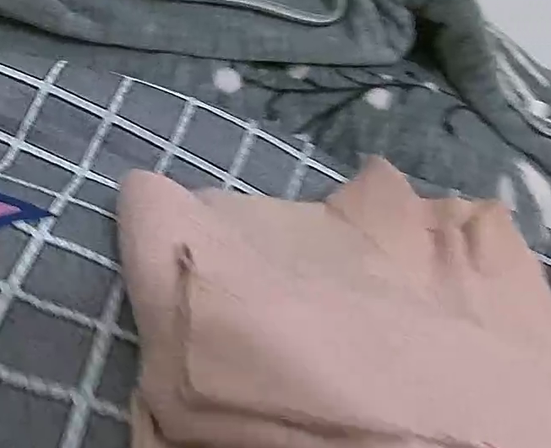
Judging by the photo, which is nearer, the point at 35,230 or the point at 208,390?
the point at 208,390

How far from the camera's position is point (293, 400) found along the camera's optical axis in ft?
0.557

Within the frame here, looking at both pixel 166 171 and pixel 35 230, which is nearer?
pixel 35 230

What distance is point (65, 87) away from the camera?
0.939 feet

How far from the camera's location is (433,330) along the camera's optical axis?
26.0 centimetres

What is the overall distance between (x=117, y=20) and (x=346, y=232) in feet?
0.680

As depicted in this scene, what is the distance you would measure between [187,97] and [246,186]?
0.227 feet

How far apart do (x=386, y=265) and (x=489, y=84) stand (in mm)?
208

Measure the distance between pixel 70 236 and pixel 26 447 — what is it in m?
0.114

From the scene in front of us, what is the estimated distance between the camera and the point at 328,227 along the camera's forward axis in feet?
1.058

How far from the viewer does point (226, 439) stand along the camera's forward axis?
153 millimetres

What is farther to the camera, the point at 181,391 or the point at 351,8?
the point at 351,8

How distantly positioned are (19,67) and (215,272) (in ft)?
0.616

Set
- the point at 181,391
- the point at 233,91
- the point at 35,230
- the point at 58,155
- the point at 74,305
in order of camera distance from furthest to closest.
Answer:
the point at 233,91, the point at 58,155, the point at 35,230, the point at 74,305, the point at 181,391

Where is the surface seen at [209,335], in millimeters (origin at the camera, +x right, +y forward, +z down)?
(-23, 175, 38)

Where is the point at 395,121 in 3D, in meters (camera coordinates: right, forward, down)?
(0.089, 0.376, -0.078)

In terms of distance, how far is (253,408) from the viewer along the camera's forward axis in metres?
0.160

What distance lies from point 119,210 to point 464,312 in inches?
8.30

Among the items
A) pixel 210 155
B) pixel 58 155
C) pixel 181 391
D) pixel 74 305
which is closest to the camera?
pixel 181 391

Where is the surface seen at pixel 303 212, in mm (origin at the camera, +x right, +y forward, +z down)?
(18, 329, -7)

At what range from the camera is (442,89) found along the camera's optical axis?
40.7cm

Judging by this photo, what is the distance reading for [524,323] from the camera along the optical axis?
32.3cm

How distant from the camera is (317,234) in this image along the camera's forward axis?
311mm
